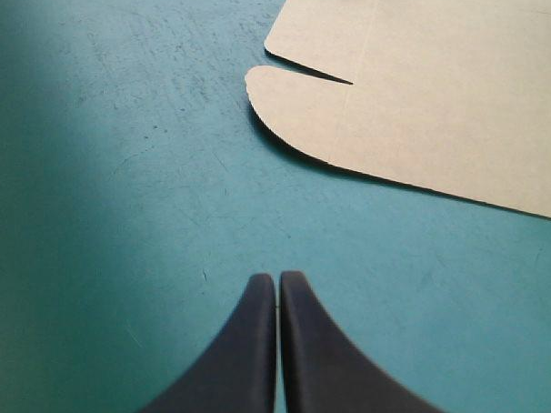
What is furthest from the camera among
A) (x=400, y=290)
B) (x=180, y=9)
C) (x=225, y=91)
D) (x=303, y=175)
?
(x=180, y=9)

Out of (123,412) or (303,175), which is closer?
(123,412)

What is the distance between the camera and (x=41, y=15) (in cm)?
48.5

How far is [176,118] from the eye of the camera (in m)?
0.388

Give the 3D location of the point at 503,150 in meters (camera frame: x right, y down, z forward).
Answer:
(0.183, -0.045, 0.365)

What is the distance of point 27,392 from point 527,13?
0.563 metres

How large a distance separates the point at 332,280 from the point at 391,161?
0.386 feet

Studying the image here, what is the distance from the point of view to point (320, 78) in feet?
1.414

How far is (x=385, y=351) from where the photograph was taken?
10.71 inches

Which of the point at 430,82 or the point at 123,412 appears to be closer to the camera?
the point at 123,412

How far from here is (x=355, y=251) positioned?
0.311 m

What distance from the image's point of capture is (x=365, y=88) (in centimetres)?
41.1

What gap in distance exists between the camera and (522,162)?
35.8 cm

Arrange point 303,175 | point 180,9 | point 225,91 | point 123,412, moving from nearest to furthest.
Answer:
point 123,412 → point 303,175 → point 225,91 → point 180,9

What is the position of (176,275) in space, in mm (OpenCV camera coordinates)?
(-65, 46, 301)

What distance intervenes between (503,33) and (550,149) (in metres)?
0.164

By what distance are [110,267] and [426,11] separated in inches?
16.42

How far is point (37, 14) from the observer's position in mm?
486

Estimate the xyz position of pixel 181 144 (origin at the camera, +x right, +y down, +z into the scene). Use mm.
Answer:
(-78, -52, 371)

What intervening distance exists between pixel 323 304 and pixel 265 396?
22.4cm

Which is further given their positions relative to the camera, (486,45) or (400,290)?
(486,45)

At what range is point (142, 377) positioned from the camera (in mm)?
264

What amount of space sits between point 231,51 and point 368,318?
296 mm
